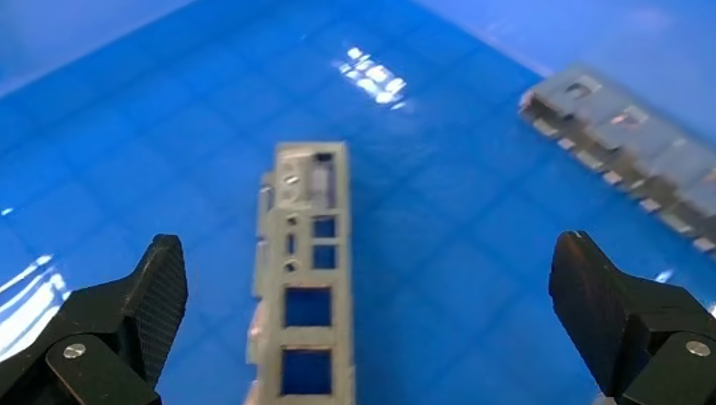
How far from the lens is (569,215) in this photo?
284 mm

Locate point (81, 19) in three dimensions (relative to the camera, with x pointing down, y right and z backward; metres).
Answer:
(-0.107, -0.161, -0.333)

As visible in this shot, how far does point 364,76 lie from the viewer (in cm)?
33.8

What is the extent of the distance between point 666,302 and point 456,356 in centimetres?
12.6

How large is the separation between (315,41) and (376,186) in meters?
0.116

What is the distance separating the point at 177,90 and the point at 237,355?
0.165 m

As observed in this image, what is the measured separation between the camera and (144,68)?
1.113 ft

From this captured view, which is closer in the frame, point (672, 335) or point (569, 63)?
point (672, 335)

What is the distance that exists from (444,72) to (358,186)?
0.324ft

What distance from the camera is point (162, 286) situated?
0.136 metres

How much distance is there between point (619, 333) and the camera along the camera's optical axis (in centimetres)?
12.3

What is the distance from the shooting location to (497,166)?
0.987 ft

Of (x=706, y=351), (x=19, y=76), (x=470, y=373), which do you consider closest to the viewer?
(x=706, y=351)

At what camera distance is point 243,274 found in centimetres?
25.9

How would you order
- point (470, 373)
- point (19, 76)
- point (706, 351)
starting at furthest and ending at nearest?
1. point (19, 76)
2. point (470, 373)
3. point (706, 351)

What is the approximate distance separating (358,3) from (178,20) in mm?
115

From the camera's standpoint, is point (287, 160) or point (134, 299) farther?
point (287, 160)

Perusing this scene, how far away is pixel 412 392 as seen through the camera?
230 millimetres

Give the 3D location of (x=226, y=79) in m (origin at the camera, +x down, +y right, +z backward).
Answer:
(-0.072, -0.077, -0.335)

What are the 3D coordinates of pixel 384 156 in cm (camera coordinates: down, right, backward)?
(-2.4, 1.3, -30.3)

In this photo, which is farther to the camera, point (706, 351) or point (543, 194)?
point (543, 194)

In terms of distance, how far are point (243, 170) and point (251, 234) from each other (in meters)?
0.040

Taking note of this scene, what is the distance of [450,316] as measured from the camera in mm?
251
